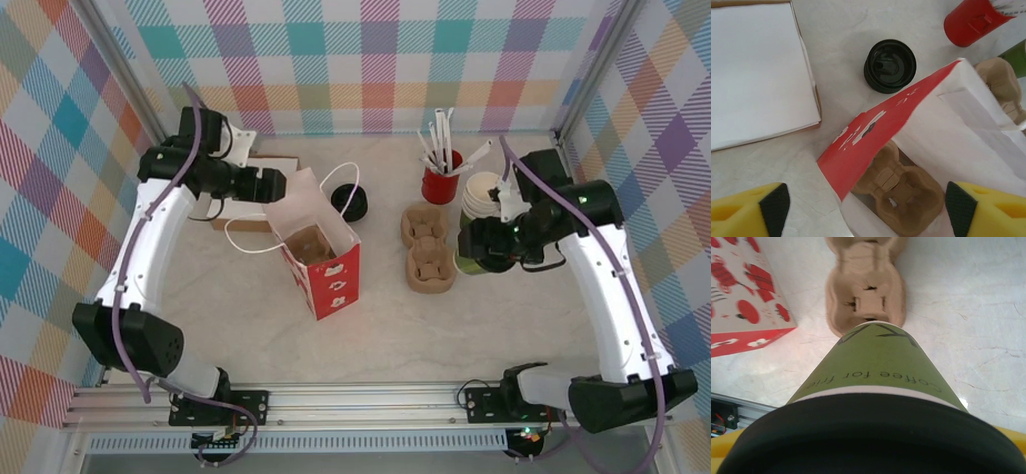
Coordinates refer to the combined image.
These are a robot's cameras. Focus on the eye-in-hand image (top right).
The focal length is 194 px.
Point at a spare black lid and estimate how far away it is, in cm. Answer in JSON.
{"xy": [889, 65], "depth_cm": 35.5}
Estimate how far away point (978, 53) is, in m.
0.47
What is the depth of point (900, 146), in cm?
32.9
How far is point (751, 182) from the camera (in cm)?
30.6
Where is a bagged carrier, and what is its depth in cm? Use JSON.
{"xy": [908, 190], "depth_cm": 35.3}
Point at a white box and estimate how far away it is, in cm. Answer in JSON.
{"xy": [755, 74], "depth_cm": 27.9}
